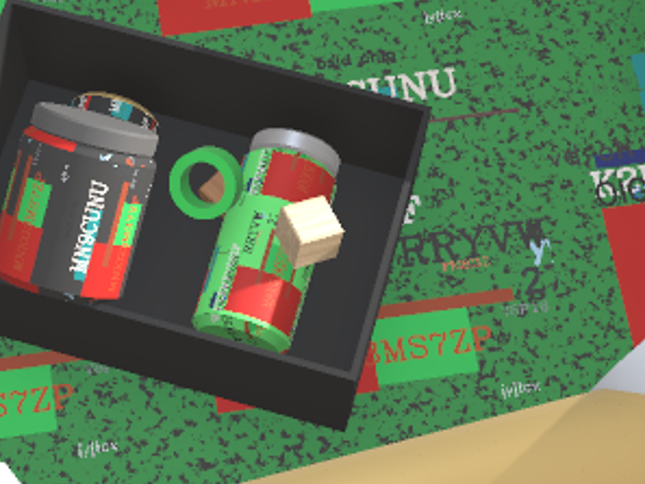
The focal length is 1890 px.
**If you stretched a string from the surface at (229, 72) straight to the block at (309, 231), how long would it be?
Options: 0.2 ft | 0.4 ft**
0.4 ft

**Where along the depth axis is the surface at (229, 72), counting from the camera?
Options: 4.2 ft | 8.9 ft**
4.2 ft

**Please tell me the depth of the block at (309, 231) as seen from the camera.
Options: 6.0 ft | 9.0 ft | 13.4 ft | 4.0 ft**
4.0 ft

